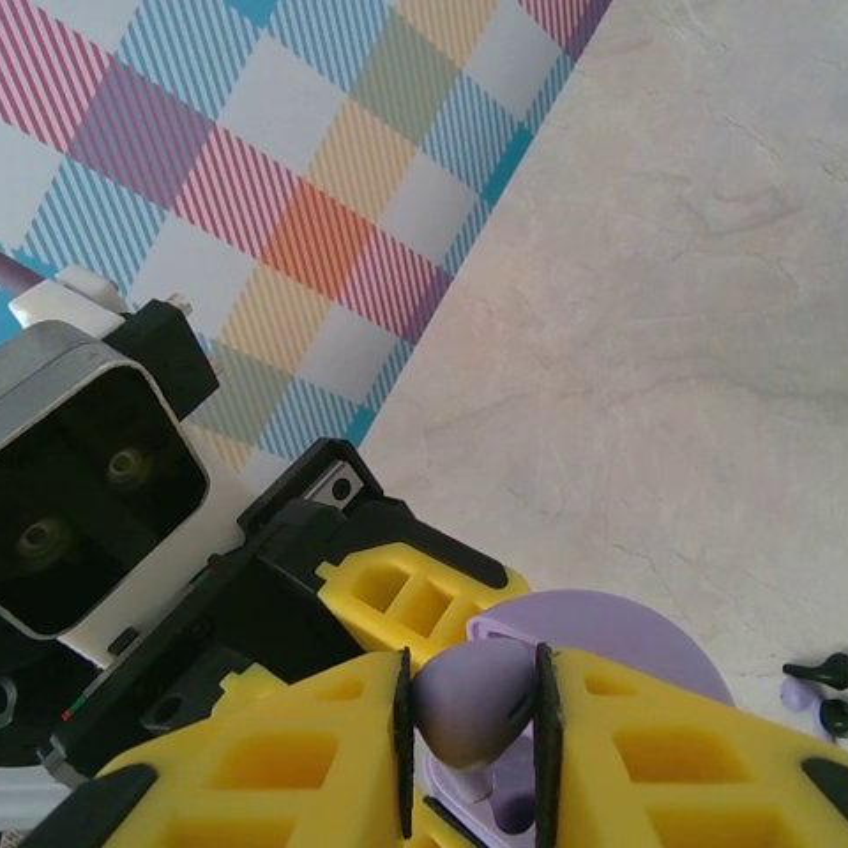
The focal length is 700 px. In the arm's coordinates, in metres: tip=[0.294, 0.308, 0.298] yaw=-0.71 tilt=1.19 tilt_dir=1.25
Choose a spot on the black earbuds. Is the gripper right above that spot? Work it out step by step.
Black earbuds: at (838, 721)
Spot straight below the gripper: (474, 688)
Gap right in the image ≈ -0.046 m (as if seen from straight overhead; perspective puts the point's pixel right of the landing spot)
Gap up in the image ≈ 0.035 m (as if seen from straight overhead; perspective puts the point's pixel below the landing spot)
Image right, in the arm's axes = (cos(yaw), sin(yaw)) = (cos(-0.71), sin(-0.71)) = (0.758, -0.652)
Image up, in the arm's axes = (-sin(yaw), cos(yaw)) = (0.652, 0.758)
Move = gap right * image right + gap up * image up = -0.046 * (0.758, -0.652) + 0.035 * (0.652, 0.758) = (-0.012, 0.057) m
Goal = tip + move = (0.294, 0.308) + (-0.012, 0.057) = (0.282, 0.365) m
Distance to move = sqrt((-0.012)^2 + 0.057^2) = 0.058 m
Lined up (within 0.02 m)? 0.058 >= 0.02, so no
